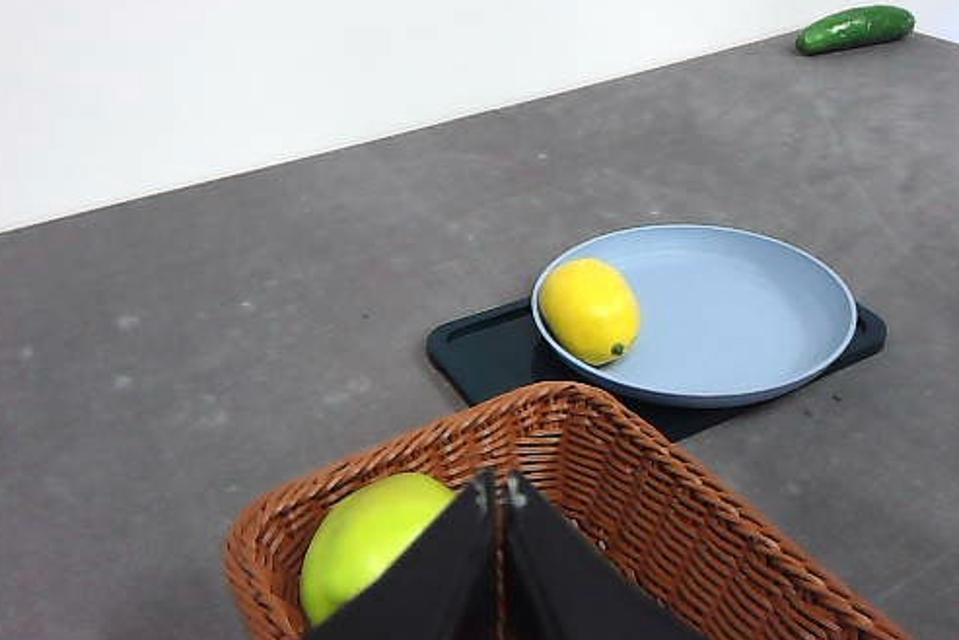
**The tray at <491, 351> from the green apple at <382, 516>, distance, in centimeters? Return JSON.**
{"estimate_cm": 23.6}

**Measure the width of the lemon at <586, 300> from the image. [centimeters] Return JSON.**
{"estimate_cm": 5.4}

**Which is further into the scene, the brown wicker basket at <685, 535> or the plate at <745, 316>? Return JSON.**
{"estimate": "plate"}

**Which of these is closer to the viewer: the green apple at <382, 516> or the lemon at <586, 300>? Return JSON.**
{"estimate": "green apple"}

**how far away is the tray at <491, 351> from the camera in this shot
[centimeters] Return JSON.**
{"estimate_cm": 57.2}

